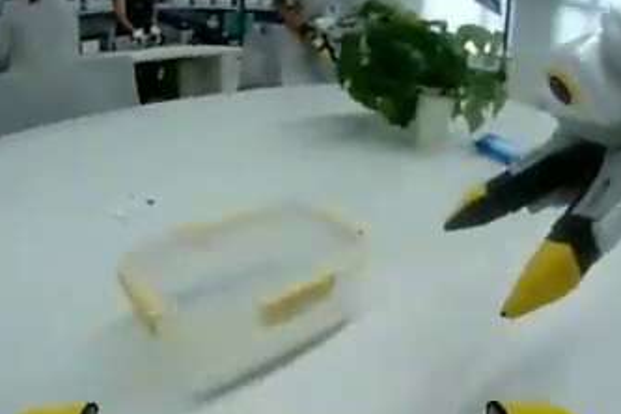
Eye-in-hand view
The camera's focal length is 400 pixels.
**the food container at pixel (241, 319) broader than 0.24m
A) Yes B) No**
B)

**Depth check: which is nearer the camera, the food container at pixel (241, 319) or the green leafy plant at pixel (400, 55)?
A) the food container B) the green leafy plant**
A)

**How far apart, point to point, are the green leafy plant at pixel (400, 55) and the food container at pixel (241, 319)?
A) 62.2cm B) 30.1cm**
A)

